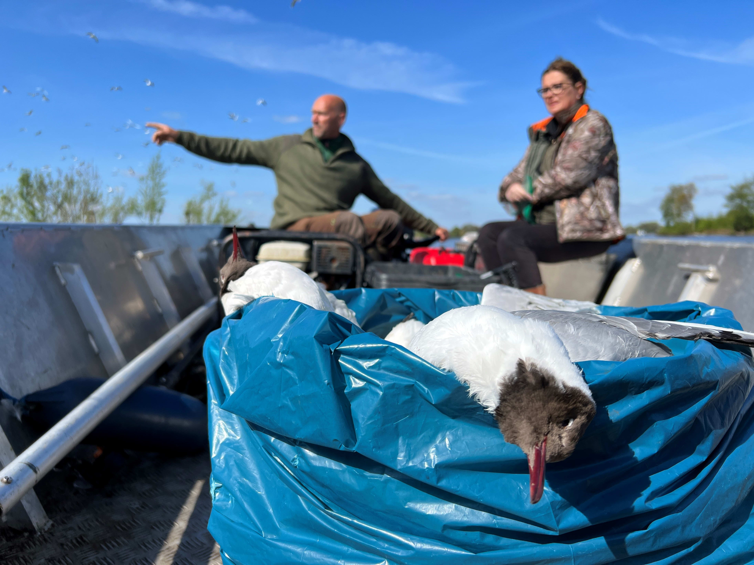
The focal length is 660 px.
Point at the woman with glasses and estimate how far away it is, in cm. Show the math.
Position in the image: (558, 186)
Edges: (528, 290), (585, 80)
Size in pixels = sqrt((585 - 528)^2 + (290 - 80)^2) = 218 px
Physical size: about 73.6 cm
Depth = focal length * physical size / size in pixels = 660 * 73.6 / 218 = 222.8 cm
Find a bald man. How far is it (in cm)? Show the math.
Position in the image: (316, 180)
Edges: (148, 123), (445, 236)
Size in pixels = sqrt((445 - 148)^2 + (236 - 123)^2) = 318 px
Physical size: about 144.4 cm
Depth = focal length * physical size / size in pixels = 660 * 144.4 / 318 = 299.7 cm
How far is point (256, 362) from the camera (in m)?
1.261
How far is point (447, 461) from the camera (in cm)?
115.6
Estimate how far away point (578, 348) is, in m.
1.267
